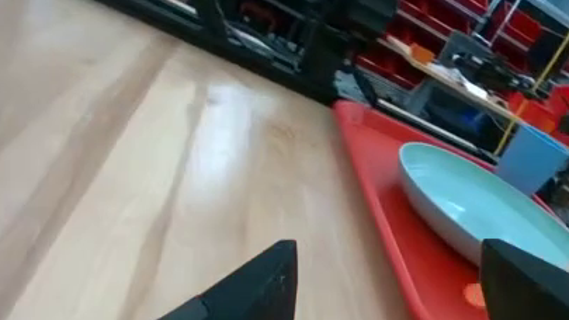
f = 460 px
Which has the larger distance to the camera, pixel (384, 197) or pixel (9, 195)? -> pixel (384, 197)
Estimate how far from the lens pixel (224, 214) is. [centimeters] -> 29.6cm
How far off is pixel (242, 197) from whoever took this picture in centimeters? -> 32.2cm
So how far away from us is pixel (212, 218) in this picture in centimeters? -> 28.7cm
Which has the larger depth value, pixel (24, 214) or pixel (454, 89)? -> pixel (454, 89)
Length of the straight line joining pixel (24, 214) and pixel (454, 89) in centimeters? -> 249.7cm
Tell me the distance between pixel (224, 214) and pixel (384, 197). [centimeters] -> 18.6cm
